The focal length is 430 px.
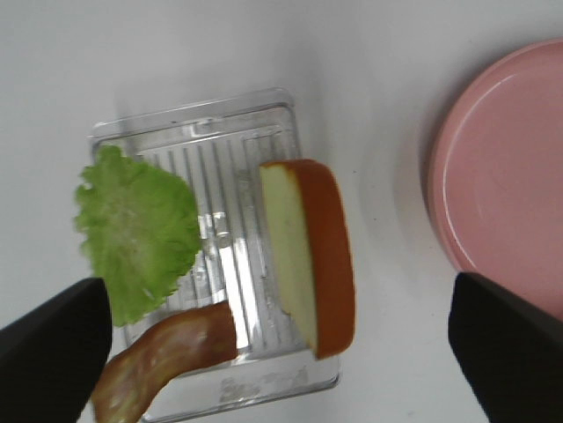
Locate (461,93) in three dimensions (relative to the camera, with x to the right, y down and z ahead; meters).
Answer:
(0.137, -0.074, 0.330)

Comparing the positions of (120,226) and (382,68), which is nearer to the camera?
(120,226)

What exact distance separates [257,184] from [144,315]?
128 millimetres

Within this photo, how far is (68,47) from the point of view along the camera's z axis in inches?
12.82

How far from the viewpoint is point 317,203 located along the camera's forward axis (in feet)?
0.643

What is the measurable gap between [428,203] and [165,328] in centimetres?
21.1

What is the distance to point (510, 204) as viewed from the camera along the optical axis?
0.328 meters

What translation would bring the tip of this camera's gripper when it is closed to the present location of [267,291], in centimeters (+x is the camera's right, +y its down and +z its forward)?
(-0.9, 4.3, 20.9)

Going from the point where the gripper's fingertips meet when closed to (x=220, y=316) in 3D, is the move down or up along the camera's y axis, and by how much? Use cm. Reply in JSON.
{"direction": "down", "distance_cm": 6.1}

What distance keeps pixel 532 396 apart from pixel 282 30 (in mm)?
296

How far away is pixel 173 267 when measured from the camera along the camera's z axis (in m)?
0.319

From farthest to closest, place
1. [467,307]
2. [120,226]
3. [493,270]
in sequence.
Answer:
1. [493,270]
2. [120,226]
3. [467,307]

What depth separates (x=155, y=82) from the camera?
0.328 metres

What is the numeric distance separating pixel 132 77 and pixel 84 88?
0.036 metres

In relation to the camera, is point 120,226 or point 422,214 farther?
point 422,214

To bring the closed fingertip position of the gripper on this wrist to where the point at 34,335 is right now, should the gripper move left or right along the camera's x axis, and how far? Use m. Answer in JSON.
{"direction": "left", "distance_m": 0.049}

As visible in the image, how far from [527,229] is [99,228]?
0.301 m

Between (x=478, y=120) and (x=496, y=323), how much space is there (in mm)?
259

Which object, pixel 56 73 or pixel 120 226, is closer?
pixel 120 226

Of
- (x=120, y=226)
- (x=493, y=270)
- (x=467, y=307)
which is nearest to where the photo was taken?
(x=467, y=307)

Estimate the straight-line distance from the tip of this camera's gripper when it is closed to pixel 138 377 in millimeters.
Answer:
200

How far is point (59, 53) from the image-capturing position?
32.6cm

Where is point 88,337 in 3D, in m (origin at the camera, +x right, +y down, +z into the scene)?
(-0.047, 0.035, 0.107)

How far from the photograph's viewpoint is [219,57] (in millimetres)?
329

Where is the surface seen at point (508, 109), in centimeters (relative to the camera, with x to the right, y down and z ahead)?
(17.1, -6.1, 32.6)

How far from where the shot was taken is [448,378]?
0.333m

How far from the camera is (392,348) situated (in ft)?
1.090
